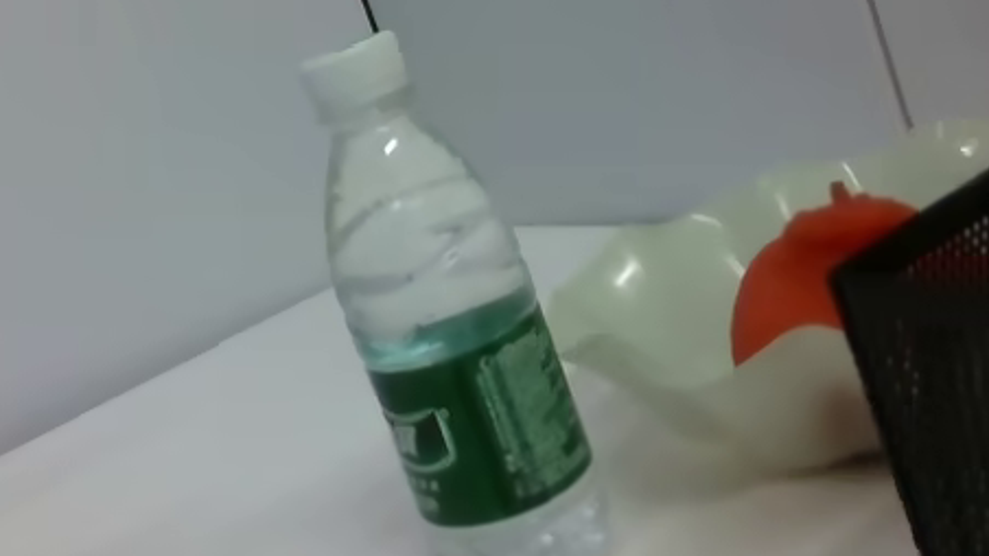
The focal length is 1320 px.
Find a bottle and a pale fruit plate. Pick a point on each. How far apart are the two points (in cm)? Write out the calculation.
Bottle: at (434, 292), depth ≈ 40.5 cm
Pale fruit plate: at (644, 316), depth ≈ 53.4 cm
Gap across the image ≈ 9.3 cm
Depth gap = 53.4 − 40.5 = 12.9 cm
Straight-line distance = √(gap across the image² + depth gap²) = √(9.3² + 12.9²) = 15.9 cm
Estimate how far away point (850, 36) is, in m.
0.630
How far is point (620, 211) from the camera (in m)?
0.820
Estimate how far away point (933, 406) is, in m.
0.267
